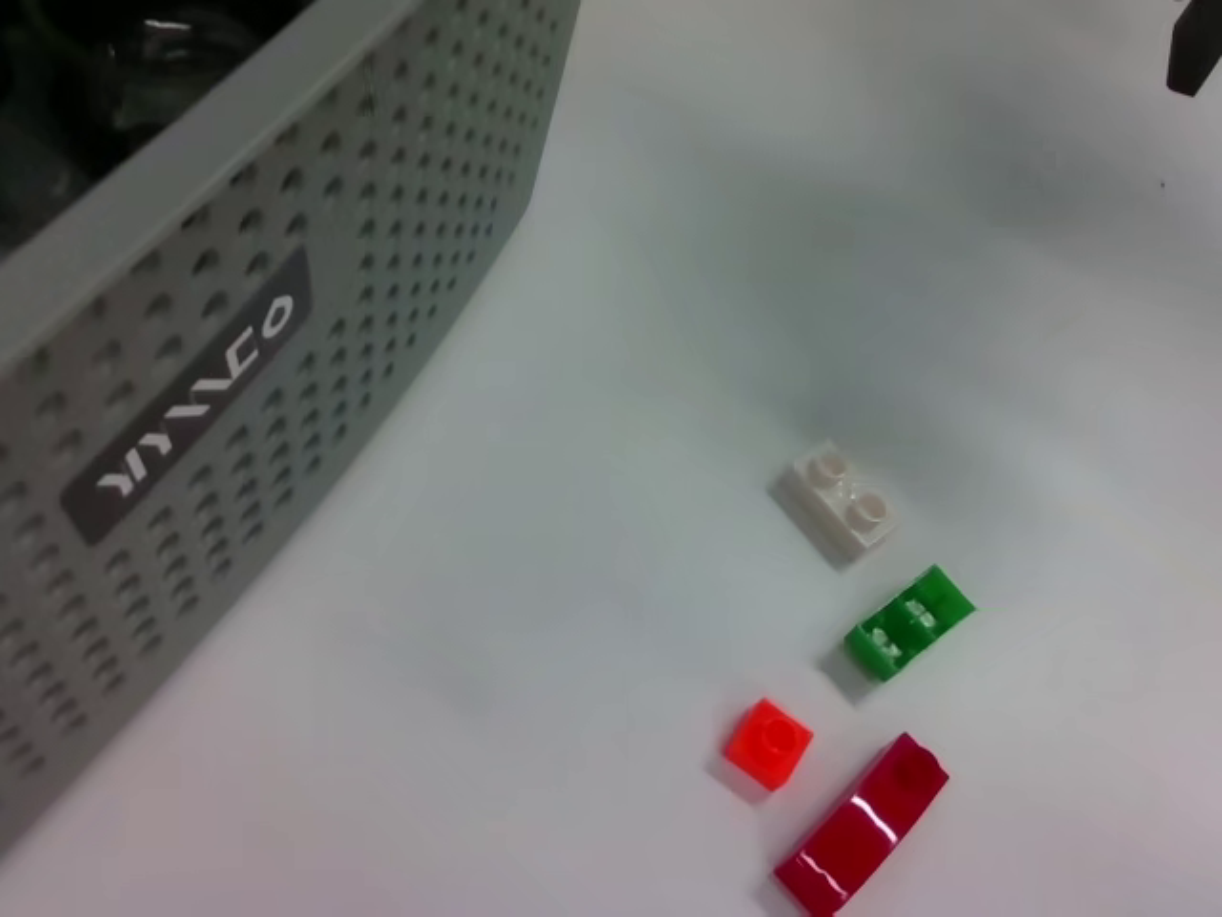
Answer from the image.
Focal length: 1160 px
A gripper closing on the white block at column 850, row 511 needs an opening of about 2 cm.
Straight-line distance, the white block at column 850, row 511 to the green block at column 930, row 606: 3 cm.
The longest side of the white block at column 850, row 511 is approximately 3 cm.
